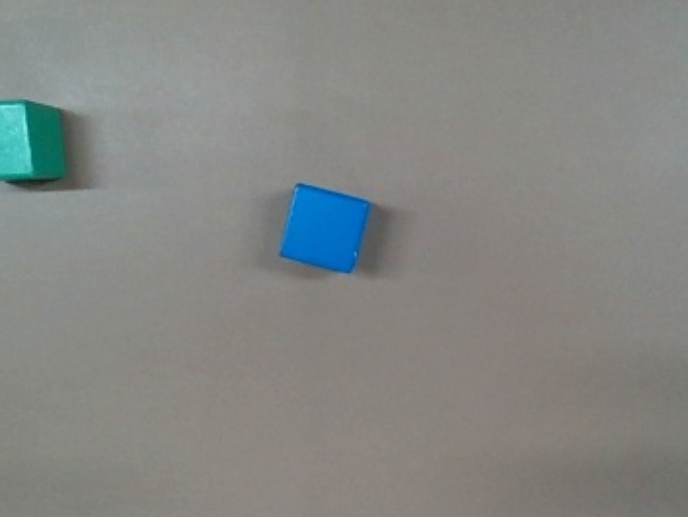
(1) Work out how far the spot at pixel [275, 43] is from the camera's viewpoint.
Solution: 543 millimetres.
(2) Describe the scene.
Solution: A blue block sits near the middle of a plain grey-brown surface, turned at a slight angle. A green block is partly visible at the left edge. The rest of the surface is empty apart from soft shadows.
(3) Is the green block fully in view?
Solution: No, it is cut off by the left edge of the photo.
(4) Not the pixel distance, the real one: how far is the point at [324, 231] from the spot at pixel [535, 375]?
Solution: 194 millimetres.
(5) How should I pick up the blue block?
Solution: Line the gripper up with its slightly rotated sides and close on two opposite faces.
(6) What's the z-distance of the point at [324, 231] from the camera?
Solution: 484 millimetres.
